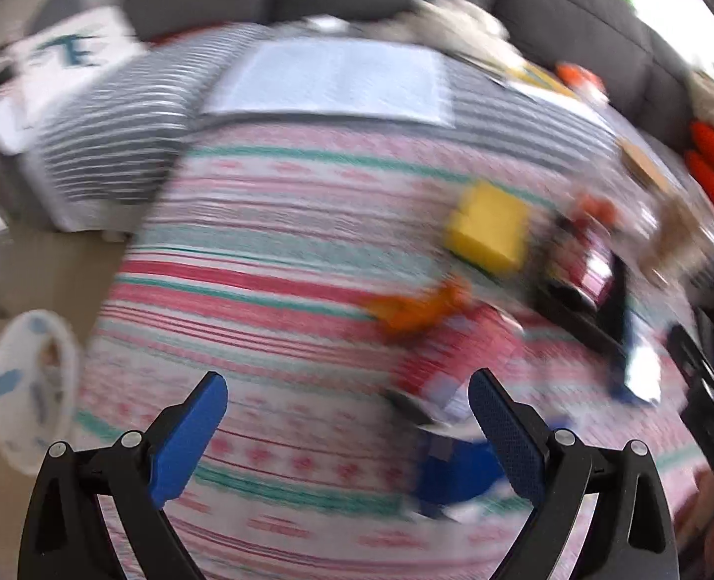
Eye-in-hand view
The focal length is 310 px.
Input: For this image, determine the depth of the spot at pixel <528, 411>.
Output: 7.8 centimeters
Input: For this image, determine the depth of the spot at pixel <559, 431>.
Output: 6.6 centimeters
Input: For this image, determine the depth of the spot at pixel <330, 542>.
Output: 14.0 centimeters
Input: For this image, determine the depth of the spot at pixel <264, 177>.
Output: 28.1 centimeters
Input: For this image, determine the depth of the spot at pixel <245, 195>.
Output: 26.9 centimeters
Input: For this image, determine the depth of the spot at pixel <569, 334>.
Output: 22.0 centimeters
